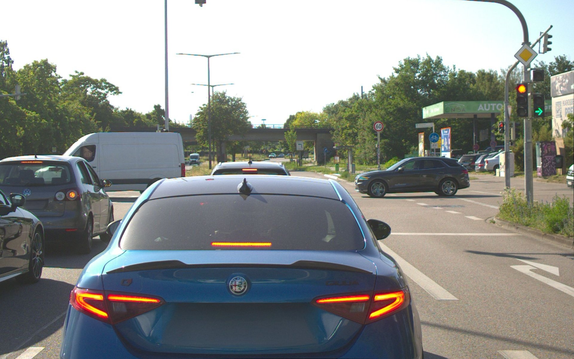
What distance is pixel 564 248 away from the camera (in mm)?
18346

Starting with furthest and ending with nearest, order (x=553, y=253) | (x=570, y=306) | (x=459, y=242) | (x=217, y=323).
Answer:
1. (x=459, y=242)
2. (x=553, y=253)
3. (x=570, y=306)
4. (x=217, y=323)

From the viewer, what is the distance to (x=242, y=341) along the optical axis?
15.1ft

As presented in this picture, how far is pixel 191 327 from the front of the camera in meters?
4.65

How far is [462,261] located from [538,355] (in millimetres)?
7544

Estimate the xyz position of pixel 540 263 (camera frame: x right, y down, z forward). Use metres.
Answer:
(3.88, 1.33, 15.56)

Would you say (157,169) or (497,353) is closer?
(497,353)

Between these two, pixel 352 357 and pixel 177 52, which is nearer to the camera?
pixel 352 357

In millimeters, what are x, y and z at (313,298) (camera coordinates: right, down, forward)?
(127, 543, 4562)

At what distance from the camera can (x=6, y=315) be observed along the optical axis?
9890 millimetres

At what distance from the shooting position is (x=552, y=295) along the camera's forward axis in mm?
11838

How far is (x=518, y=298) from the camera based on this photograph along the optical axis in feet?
38.1

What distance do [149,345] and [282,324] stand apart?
608mm

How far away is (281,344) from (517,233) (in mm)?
17456

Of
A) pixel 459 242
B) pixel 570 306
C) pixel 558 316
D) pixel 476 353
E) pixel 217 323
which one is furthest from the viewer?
pixel 459 242

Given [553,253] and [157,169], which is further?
[157,169]

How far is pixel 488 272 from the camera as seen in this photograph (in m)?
14.4

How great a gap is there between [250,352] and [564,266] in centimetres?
1153

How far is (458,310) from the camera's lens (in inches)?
415

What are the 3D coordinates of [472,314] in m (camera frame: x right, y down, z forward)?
(1.88, 1.38, 10.25)

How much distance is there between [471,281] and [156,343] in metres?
9.12

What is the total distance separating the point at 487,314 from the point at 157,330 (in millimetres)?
6191

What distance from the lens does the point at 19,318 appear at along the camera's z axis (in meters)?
9.90
